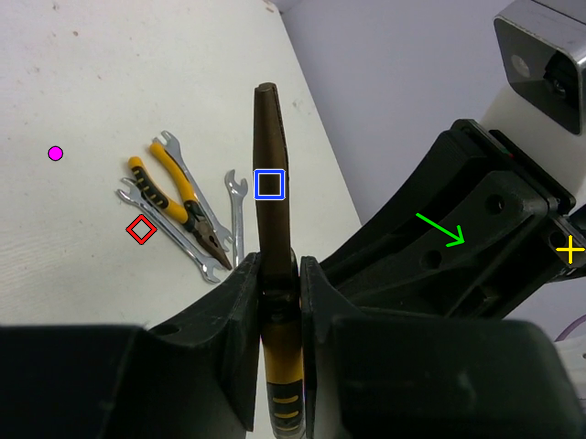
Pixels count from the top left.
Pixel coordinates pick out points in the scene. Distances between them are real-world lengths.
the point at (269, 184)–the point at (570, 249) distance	10.9 centimetres
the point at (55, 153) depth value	30.4 centimetres
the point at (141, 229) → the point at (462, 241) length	30.2 centimetres
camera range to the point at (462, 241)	13.7 centimetres
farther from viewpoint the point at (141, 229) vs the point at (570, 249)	the point at (141, 229)
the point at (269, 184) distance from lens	10.9 centimetres
